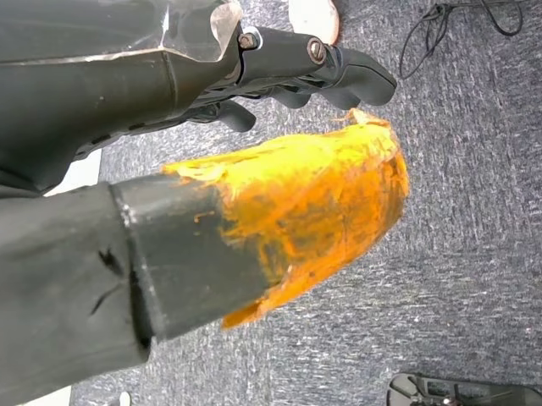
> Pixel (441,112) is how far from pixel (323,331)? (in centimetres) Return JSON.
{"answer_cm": 44.1}
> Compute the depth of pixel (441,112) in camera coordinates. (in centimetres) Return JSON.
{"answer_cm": 59.1}
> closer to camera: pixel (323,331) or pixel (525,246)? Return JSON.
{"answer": "pixel (525,246)"}
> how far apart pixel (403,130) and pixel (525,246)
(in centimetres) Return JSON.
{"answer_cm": 26.9}
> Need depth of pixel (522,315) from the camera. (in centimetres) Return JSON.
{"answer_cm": 47.4}
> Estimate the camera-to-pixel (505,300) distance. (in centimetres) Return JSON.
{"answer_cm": 49.0}
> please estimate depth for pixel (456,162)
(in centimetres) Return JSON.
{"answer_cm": 56.4}
